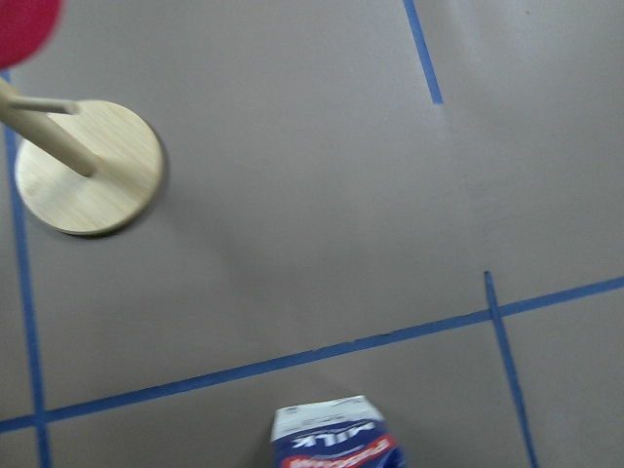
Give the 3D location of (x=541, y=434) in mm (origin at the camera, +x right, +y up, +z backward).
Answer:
(200, -173, -394)

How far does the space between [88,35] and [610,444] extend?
2.008 feet

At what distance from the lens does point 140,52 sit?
1.437 ft

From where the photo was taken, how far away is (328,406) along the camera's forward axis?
1.203 ft

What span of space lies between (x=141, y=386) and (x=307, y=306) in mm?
155

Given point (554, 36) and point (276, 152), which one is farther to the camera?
point (554, 36)

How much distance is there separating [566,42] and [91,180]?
1.593ft

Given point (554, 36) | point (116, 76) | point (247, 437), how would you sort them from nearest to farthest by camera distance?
point (247, 437) < point (116, 76) < point (554, 36)

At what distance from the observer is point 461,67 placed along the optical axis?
453 mm

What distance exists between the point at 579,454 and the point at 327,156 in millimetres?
346

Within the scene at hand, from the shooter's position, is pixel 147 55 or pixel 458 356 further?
pixel 147 55

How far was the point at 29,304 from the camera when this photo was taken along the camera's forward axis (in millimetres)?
391

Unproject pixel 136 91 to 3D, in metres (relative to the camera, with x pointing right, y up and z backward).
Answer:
(-0.167, 0.138, -0.430)

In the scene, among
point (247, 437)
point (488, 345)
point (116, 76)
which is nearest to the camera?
point (247, 437)

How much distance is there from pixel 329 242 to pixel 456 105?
0.19 m

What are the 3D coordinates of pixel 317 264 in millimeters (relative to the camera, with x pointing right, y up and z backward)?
(4, -25, -410)

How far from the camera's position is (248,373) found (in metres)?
0.39

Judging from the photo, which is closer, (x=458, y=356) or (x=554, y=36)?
(x=458, y=356)

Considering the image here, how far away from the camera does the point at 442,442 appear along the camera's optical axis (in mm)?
389

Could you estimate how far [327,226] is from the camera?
41.6 cm

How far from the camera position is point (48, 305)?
0.39 m

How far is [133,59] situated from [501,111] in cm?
36.2

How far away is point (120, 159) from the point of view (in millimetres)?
406
